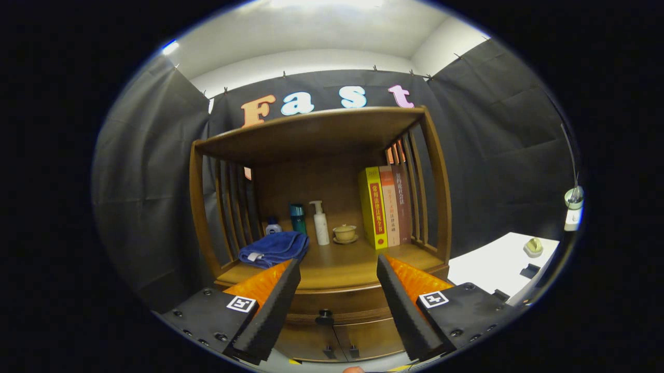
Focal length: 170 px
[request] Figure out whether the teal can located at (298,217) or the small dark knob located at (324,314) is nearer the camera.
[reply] the small dark knob
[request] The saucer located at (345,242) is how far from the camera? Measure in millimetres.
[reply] 604 mm
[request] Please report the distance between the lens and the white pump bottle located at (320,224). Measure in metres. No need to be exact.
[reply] 0.65 m
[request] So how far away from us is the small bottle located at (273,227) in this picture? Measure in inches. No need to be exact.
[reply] 26 in
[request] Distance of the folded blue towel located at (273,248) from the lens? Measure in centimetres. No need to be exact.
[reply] 44 cm
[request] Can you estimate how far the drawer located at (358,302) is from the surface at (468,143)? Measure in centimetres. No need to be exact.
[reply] 153 cm
